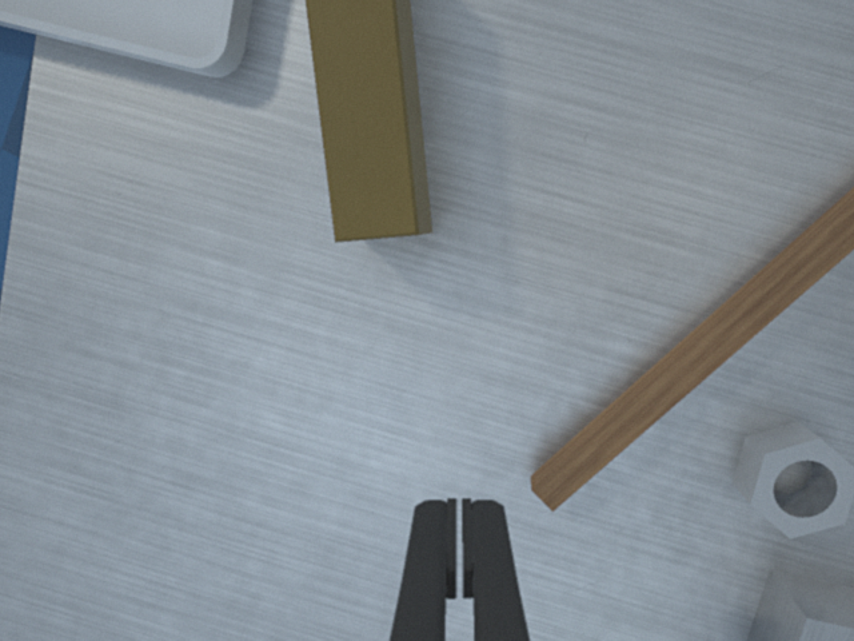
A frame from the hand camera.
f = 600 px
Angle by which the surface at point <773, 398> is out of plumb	90 degrees
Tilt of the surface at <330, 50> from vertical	90 degrees
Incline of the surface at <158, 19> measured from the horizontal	0 degrees
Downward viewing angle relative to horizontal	78 degrees
